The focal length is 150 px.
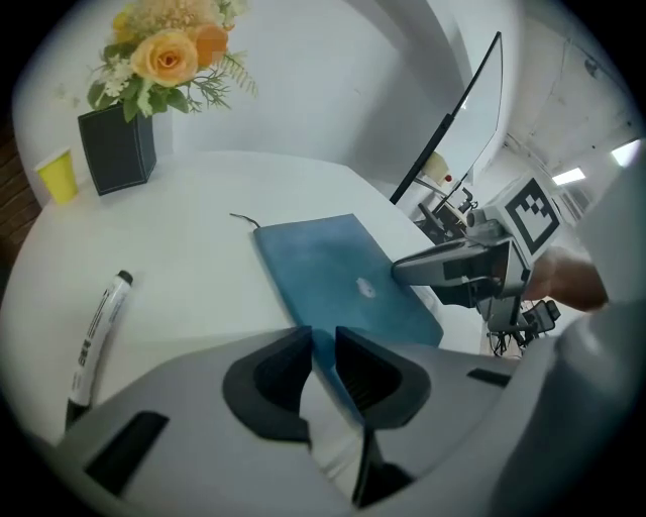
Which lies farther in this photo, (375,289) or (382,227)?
(382,227)

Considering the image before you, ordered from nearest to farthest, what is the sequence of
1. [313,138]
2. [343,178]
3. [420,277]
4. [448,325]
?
1. [420,277]
2. [448,325]
3. [343,178]
4. [313,138]

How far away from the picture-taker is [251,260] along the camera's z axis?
14.0 cm

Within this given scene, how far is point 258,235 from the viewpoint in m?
0.153

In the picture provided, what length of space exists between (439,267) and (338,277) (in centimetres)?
10.6

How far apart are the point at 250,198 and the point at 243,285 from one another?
13.6 cm

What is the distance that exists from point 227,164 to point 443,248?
1.253 feet

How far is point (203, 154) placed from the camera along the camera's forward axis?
235mm

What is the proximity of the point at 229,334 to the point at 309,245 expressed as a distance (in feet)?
0.352

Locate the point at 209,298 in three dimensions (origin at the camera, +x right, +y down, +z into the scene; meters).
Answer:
(-0.091, 0.034, 0.103)

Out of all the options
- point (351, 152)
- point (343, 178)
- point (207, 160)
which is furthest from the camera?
point (351, 152)

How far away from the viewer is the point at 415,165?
0.555 meters

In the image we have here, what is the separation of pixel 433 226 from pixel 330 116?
31.04 inches

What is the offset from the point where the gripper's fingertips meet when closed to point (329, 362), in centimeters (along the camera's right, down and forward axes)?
(-0.3, 3.5, 0.1)

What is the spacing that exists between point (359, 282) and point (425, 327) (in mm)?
101

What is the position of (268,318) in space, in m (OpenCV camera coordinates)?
(-0.044, 0.051, 0.114)

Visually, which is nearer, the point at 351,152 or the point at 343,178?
the point at 343,178

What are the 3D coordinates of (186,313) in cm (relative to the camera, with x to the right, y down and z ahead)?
(-10.3, 4.4, 8.8)

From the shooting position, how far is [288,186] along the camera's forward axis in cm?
25.6

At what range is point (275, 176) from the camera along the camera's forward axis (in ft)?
0.869

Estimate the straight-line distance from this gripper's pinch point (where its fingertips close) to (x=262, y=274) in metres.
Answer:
0.078

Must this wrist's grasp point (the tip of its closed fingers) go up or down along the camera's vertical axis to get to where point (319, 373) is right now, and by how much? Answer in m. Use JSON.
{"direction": "down", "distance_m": 0.045}

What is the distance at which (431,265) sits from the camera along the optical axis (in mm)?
142

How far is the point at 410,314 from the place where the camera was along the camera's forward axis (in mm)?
152

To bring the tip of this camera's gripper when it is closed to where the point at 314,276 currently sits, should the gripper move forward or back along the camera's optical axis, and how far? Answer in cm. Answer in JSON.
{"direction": "forward", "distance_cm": 3.2}

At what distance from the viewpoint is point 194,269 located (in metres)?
0.110

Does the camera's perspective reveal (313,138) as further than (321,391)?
Yes
